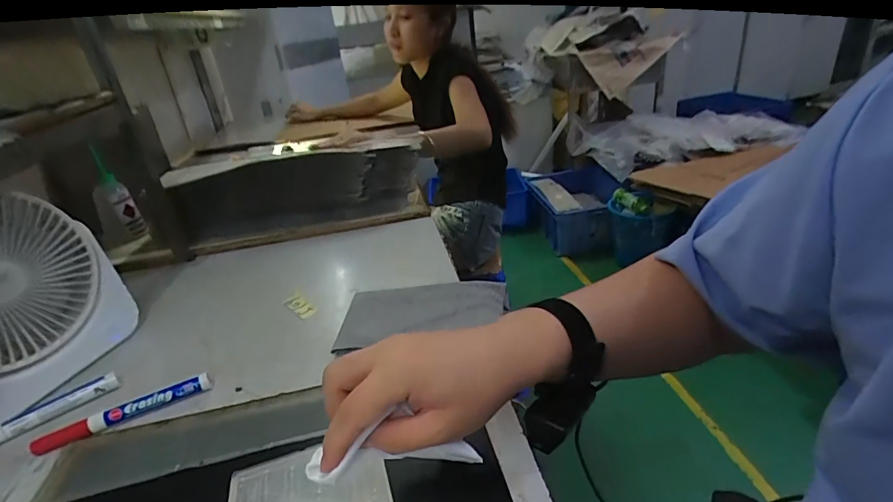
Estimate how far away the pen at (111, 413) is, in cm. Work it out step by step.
Edges: (29, 449), (211, 379)
True size parallel to the image plane ≈ 17.9 cm
Size in the image = √((211 − 29)² + (449 − 379)²) = 195 px
Focal length ≈ 450 px
Depth = focal length × true size ÷ size in the image = 450 × 17.9 ÷ 195 = 41.3 cm
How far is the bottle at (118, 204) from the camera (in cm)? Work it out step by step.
Edges: (89, 146), (135, 240)
True size parallel to the image plane ≈ 18.7 cm
Size in the image = √((135 − 89)² + (240 − 146)²) = 105 px
Depth = focal length × true size ÷ size in the image = 450 × 18.7 ÷ 105 = 80.1 cm
